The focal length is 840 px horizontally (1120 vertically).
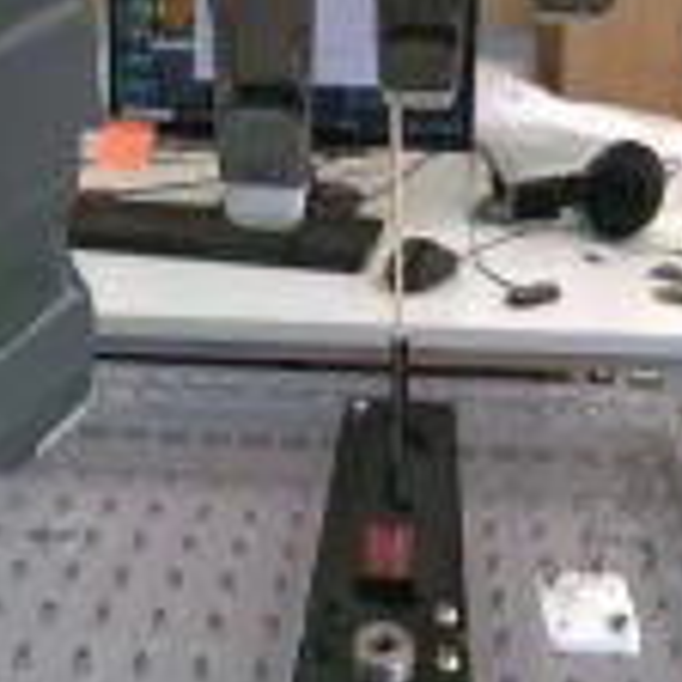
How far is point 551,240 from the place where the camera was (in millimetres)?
1118

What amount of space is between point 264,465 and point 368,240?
600 millimetres

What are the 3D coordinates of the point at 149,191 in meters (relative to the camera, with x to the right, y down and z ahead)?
(-0.299, -0.177, 1.324)

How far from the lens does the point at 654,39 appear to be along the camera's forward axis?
254.7 cm

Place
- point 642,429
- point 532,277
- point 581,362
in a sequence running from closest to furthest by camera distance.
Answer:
point 642,429
point 581,362
point 532,277

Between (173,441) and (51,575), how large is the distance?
119mm

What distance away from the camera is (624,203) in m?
1.098

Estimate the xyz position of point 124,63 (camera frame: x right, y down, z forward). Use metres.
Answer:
(-0.317, -0.309, 1.241)

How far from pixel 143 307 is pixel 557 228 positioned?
0.582 metres

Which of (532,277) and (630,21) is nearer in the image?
(532,277)

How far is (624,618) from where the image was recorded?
0.352m

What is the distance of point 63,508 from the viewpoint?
441mm

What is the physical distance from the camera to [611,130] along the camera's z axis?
120.0cm

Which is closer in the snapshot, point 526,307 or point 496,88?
point 526,307

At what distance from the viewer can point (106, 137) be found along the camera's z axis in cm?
122.6

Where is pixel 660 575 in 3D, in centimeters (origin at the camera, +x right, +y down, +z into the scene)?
(15.2, 8.4, 39.0)

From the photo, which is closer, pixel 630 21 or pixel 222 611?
pixel 222 611

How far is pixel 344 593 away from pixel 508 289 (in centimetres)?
63.0

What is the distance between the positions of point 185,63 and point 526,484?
902 mm

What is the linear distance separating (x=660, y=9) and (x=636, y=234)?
167.0 cm

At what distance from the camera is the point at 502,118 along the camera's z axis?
46.73 inches

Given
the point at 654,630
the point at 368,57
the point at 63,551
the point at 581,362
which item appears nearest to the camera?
the point at 654,630

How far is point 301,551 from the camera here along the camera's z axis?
0.410 meters
